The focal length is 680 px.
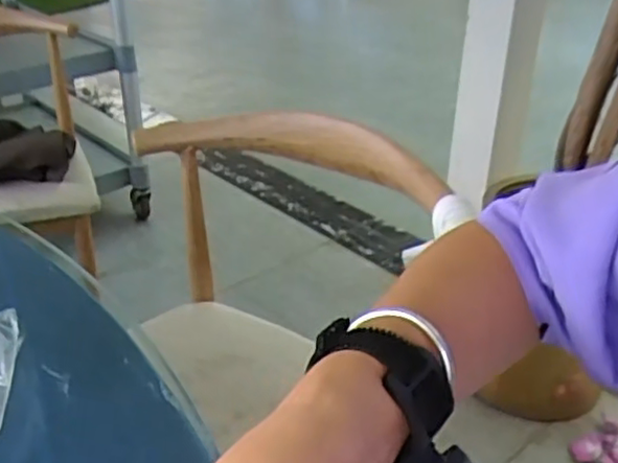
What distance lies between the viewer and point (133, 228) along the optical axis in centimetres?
210.1

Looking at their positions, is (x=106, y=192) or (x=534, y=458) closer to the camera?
(x=534, y=458)

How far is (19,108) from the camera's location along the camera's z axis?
2.551 metres

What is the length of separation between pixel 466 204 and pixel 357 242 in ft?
4.040

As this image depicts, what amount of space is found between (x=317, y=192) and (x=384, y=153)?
1445 mm

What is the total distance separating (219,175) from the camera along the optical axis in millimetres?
2270

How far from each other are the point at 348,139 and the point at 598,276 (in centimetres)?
53.3

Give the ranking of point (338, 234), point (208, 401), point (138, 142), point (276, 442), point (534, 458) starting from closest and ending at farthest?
point (276, 442) < point (208, 401) < point (138, 142) < point (534, 458) < point (338, 234)

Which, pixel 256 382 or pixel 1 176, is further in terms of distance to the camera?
pixel 1 176

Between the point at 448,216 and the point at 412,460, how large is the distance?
44.7 centimetres

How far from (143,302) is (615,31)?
1.243m

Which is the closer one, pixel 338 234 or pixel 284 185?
pixel 338 234

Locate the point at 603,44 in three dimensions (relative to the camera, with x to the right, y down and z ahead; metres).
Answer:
(0.457, -0.291, 1.102)

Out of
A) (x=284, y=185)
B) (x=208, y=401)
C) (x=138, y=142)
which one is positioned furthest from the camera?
(x=284, y=185)

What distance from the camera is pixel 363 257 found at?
1.895 metres

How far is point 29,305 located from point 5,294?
0.029 meters

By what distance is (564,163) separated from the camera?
126.4 cm

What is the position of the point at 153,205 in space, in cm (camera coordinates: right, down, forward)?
(-48.4, -8.1, 208.2)

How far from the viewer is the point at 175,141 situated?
91.1cm

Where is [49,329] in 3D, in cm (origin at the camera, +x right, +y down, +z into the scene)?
(-17.3, 6.6, 44.2)

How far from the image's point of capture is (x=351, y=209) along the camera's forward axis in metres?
2.201

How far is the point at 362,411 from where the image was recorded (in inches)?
9.58

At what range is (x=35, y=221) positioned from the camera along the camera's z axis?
1.279 meters
